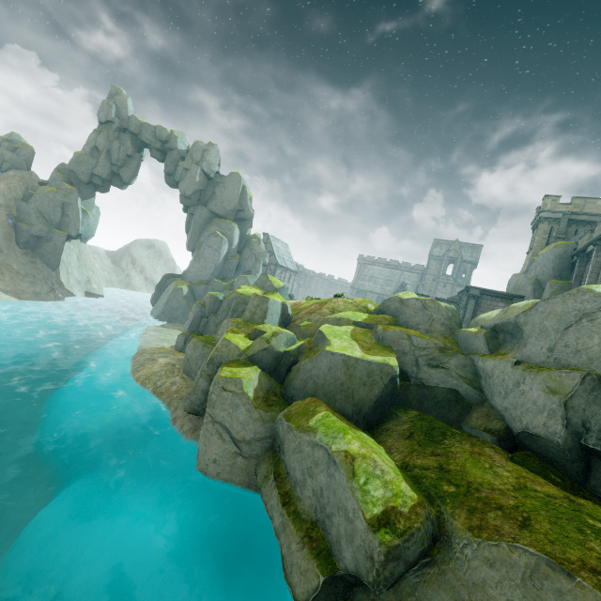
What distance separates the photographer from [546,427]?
29.2ft

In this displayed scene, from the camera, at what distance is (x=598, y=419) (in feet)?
27.4

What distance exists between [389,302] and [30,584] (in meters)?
18.9

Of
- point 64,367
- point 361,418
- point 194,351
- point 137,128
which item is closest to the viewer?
point 361,418

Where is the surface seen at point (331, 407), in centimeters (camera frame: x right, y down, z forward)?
(129, 436, 1230)

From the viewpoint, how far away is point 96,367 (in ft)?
76.6

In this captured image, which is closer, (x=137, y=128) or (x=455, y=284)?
(x=137, y=128)

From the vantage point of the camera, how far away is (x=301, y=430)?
10344 millimetres

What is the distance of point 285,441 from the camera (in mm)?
11016

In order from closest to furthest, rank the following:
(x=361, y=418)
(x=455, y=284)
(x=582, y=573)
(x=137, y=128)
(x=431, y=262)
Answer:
1. (x=582, y=573)
2. (x=361, y=418)
3. (x=137, y=128)
4. (x=455, y=284)
5. (x=431, y=262)

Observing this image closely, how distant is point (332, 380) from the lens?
1282 centimetres

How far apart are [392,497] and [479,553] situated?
6.37 ft

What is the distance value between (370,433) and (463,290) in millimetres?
22200

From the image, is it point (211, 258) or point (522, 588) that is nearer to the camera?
point (522, 588)

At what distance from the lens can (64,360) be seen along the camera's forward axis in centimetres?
3086

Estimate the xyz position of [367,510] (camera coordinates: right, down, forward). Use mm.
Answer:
(1564, 4889, 7000)

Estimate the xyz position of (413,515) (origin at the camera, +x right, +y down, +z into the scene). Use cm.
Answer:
(255, 483, 676)

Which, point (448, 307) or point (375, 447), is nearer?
point (375, 447)

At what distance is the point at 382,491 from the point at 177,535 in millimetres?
7688

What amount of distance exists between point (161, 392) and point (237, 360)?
276 inches

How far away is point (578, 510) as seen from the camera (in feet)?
23.2

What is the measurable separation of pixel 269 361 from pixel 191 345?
7.65 meters

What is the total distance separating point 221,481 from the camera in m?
12.3
